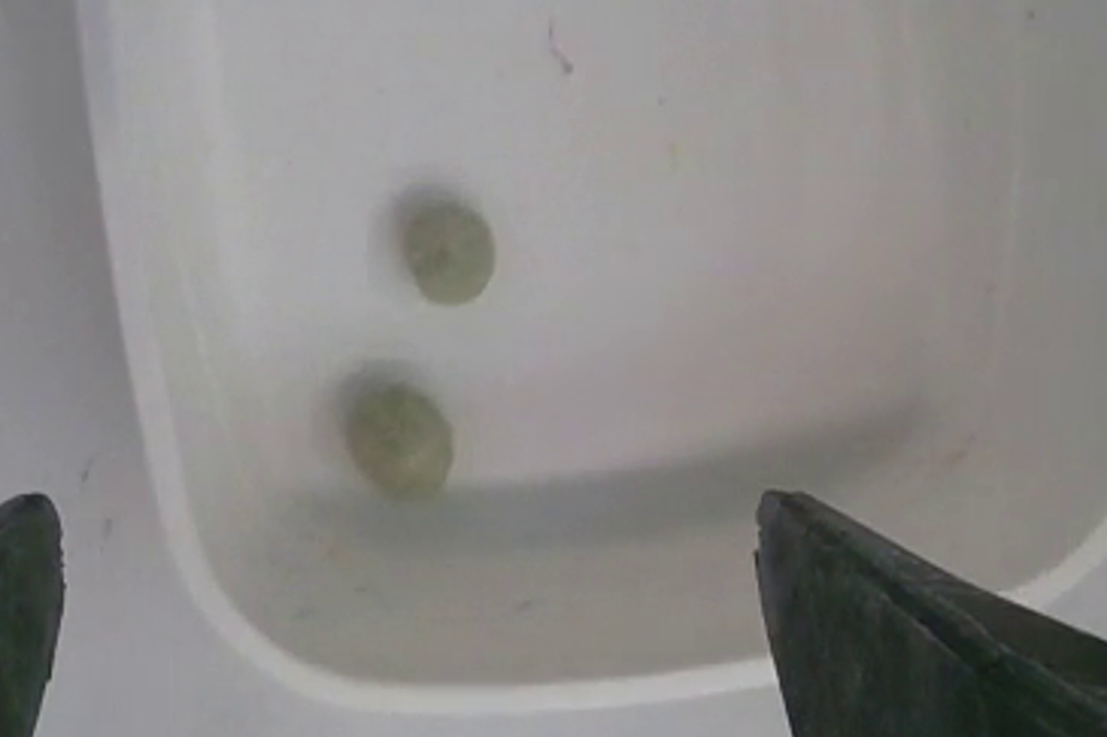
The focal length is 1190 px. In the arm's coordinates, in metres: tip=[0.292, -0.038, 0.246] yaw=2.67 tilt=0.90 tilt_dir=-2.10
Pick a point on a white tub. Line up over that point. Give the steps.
White tub: pixel (147, 253)
Where the gripper would land: (370, 453)
Gap right in the picture ≈ -0.058 m
Gap up in the picture ≈ 0.054 m
Picture right, in the arm's axes = (cos(yaw), sin(yaw)) = (cos(2.67), sin(2.67)) = (-0.891, 0.454)
Picture up, in the arm's axes = (-sin(yaw), cos(yaw)) = (-0.454, -0.891)
Move = gap right · picture right + gap up · picture up = -0.058 · (-0.891, 0.454) + 0.054 · (-0.454, -0.891) = (0.027, -0.074) m
Target = tip + move = (0.292, -0.038) + (0.027, -0.074) = (0.319, -0.112) m
Distance to move = √(0.027² + (-0.074)²) = 0.079 m
Lined up before moving (within 0.02 m)? 0.079 ≥ 0.02, so no
